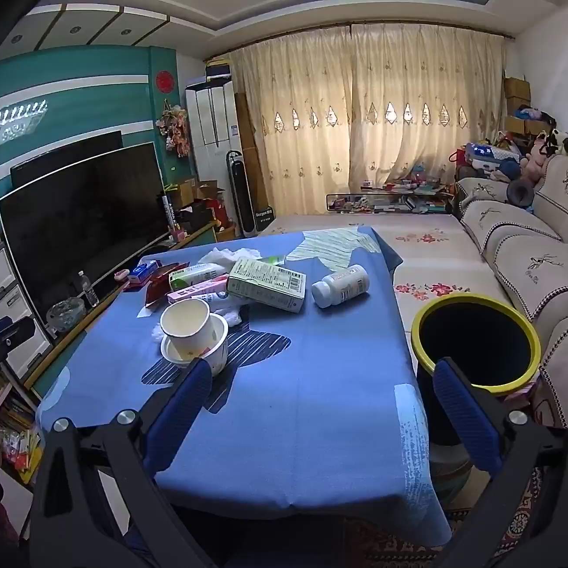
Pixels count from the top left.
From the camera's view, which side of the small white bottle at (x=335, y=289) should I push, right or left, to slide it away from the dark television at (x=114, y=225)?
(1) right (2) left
2
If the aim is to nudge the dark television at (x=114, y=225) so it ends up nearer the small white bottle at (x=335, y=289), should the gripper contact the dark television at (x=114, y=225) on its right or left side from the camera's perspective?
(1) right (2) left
2
